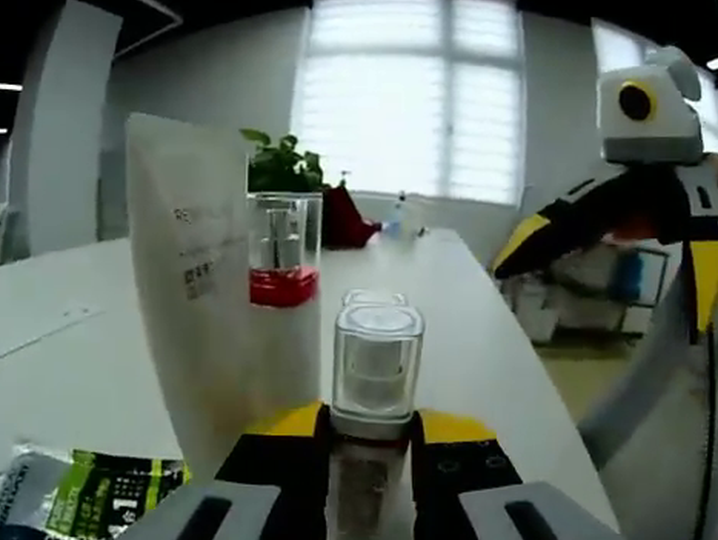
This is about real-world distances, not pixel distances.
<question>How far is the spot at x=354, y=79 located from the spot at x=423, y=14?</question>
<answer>0.83m.</answer>
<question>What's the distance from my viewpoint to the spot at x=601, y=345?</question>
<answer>2.01m.</answer>
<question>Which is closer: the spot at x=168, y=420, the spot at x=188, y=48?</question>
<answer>The spot at x=168, y=420.</answer>
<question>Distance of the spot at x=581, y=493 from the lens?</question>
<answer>0.14m.</answer>
